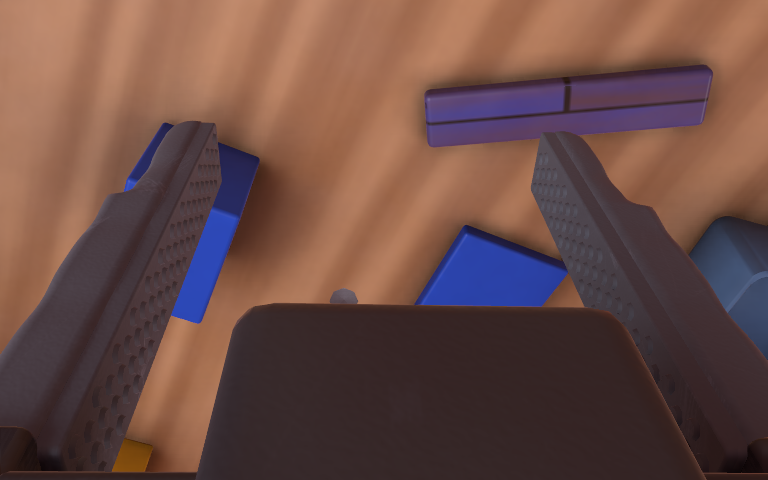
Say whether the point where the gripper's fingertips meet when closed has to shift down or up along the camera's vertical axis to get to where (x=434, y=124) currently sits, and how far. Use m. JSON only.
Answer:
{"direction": "up", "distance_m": 0.033}

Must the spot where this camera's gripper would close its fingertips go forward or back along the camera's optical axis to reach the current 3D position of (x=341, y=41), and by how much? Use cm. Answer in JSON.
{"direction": "forward", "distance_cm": 12.6}

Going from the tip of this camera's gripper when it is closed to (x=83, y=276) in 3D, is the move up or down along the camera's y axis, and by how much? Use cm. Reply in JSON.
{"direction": "down", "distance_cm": 2.7}

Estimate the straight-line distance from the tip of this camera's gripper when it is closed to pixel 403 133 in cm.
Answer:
15.6

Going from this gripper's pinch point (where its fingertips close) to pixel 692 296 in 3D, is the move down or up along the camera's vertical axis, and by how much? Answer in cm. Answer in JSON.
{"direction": "down", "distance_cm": 3.1}

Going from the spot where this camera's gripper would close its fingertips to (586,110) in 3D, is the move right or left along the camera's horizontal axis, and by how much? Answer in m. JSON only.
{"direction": "right", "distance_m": 0.095}

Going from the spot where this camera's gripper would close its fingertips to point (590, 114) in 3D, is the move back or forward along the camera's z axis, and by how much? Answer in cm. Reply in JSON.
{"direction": "forward", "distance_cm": 13.4}

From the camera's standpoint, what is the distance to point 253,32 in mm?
292

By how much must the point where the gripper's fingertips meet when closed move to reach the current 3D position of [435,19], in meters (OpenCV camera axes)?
(0.024, -0.076, 0.119)

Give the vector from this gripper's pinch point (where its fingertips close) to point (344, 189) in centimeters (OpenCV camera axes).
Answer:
(-1.9, -0.5, 17.3)

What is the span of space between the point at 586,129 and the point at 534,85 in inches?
1.35

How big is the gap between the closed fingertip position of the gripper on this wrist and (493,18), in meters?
0.150

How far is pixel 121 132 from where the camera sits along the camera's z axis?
322 mm

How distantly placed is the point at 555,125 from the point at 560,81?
2.1cm

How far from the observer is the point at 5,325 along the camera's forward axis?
40.3 cm

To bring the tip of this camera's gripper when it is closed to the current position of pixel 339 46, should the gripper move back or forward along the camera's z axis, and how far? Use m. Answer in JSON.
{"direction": "forward", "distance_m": 0.127}

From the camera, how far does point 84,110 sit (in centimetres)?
31.6

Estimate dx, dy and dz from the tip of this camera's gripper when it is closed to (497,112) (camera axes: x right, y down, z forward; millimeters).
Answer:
(54, -38, 135)

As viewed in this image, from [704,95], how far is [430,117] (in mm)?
125

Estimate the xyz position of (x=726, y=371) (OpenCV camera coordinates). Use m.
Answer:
(0.048, 0.019, 0.092)
